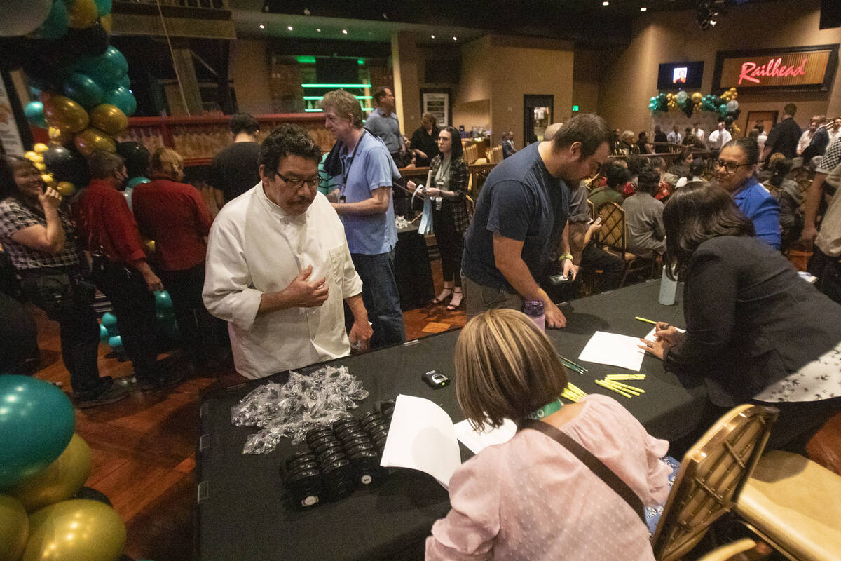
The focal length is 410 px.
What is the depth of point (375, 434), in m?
1.108
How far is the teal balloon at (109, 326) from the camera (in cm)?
312.7
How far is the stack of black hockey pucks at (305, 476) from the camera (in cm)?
94.6
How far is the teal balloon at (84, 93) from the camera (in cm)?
267.4
